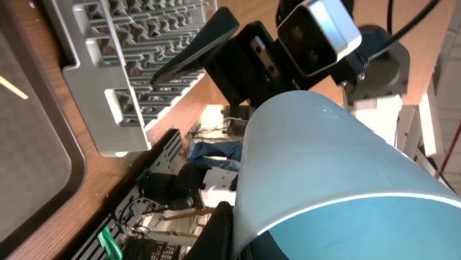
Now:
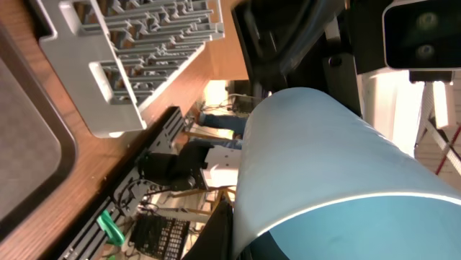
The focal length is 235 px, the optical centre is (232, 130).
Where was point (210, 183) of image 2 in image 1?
[207, 203]
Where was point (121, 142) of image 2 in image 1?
[124, 162]
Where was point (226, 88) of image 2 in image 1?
[222, 111]
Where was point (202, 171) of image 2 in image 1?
[200, 191]
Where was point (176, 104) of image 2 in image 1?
[176, 127]
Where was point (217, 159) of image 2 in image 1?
[214, 181]
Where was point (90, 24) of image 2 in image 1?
[107, 55]
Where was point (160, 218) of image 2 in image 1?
[151, 242]
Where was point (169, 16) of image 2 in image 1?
[174, 47]
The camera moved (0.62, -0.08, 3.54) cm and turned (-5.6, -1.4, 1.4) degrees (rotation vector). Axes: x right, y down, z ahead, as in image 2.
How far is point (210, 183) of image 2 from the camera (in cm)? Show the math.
Same point in image 1: (207, 203)
Lens distortion: small
Corrected for the turn = (207, 203) rotated by (5.6, 1.4, -1.4) degrees = (215, 179)
Shift in x = 215 - 210 = 5 px, too small to triangulate
Depth ≈ 42.2 cm
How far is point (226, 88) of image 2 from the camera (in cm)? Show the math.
Same point in image 1: (222, 111)
Lens distortion: small
Corrected for the turn = (222, 111) rotated by (5.6, 1.4, -1.4) degrees = (227, 88)
Shift in x = 227 - 226 = 1 px, too small to triangulate
Depth ≈ 360.2 cm
